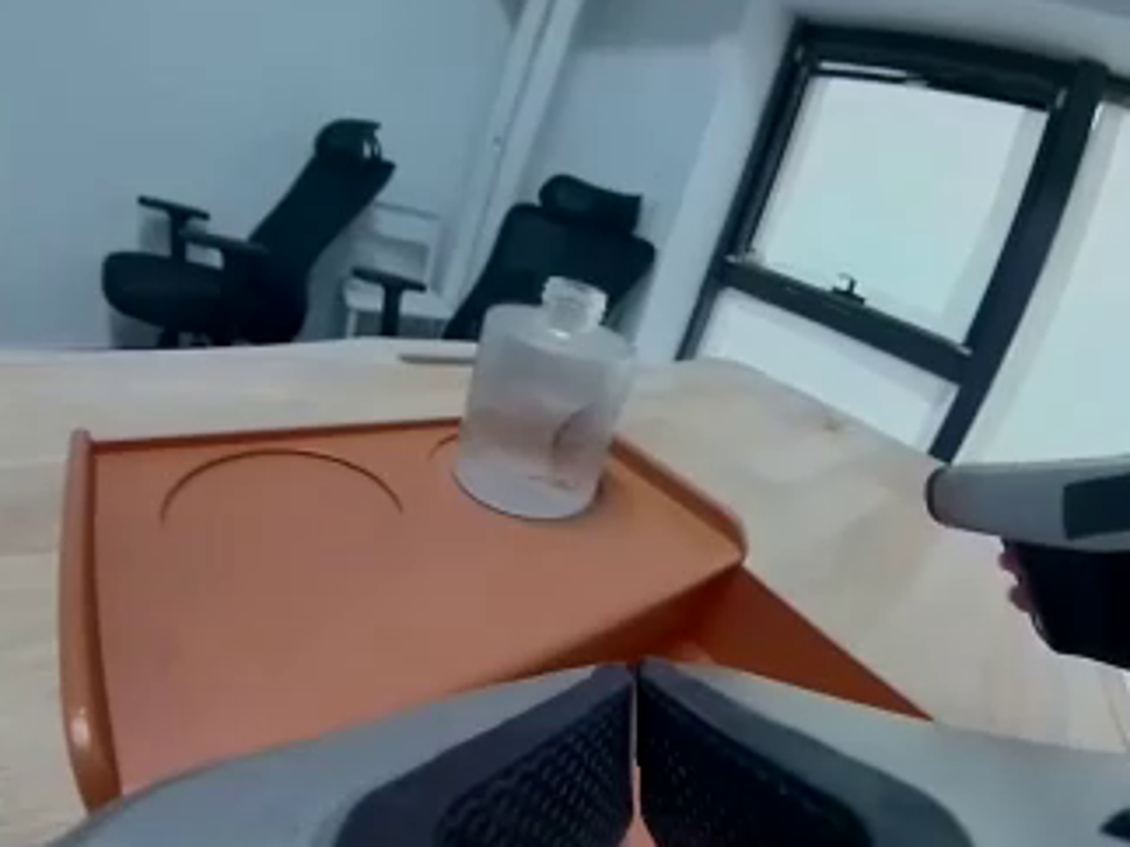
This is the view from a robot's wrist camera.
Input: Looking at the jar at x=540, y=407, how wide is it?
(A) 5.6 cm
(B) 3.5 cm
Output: A
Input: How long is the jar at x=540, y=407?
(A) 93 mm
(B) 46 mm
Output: A
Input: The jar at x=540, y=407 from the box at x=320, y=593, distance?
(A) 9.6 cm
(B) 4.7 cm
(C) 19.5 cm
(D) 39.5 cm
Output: A
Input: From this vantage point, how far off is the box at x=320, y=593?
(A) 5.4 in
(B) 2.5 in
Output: A
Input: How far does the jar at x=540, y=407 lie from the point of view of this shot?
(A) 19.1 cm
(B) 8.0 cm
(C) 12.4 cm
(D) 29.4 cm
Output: A
